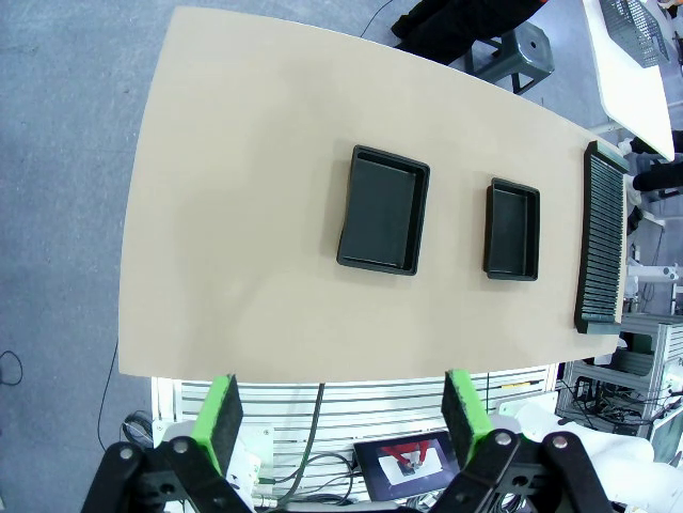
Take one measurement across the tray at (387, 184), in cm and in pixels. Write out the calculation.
Physical size ≈ 12.9 cm
Edge pixels: (347, 205), (423, 216)
Size in pixels = √((423 - 347)² + (216 - 205)²) = 77 px
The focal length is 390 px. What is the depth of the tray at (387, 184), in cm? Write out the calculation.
Distance from the camera = focal length · physical size / size in pixels = 390 · 12.9 / 77 = 65.3 cm
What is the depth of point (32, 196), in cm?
111.1
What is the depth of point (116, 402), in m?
1.244
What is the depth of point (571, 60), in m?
2.137
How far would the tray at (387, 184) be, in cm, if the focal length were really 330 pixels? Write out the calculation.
Distance from the camera = focal length · physical size / size in pixels = 330 · 12.9 / 77 = 55.3 cm
